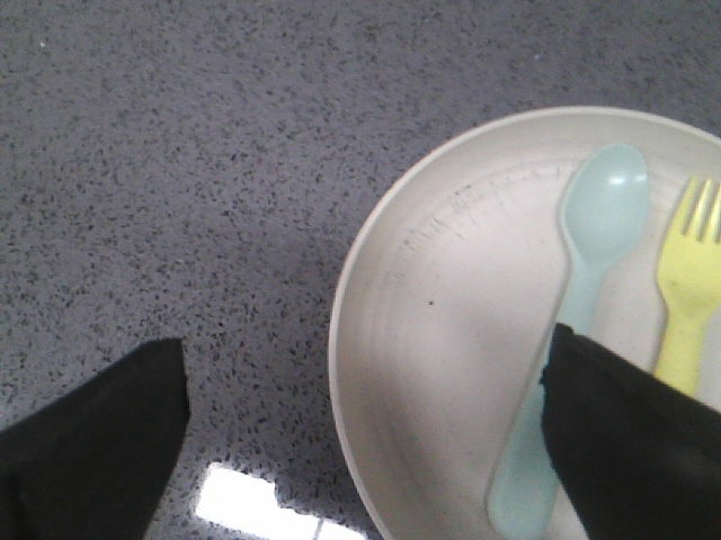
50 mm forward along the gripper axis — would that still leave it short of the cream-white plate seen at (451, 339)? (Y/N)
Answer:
Y.
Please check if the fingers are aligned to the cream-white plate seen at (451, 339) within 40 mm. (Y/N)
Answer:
N.
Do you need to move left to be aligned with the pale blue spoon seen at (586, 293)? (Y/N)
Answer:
N.
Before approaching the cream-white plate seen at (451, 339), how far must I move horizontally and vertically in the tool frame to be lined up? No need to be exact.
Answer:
Right: 39 mm / down: 45 mm.
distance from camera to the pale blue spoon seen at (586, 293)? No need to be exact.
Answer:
Around 224 mm.
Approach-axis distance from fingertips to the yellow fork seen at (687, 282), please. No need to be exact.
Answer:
Around 106 mm.
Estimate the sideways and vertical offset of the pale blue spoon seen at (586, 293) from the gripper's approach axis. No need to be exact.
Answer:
Right: 92 mm / down: 24 mm.
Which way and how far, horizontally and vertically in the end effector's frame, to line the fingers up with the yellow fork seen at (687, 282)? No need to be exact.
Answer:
Right: 132 mm / down: 20 mm.
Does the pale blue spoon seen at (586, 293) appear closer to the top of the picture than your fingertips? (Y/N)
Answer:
Y.
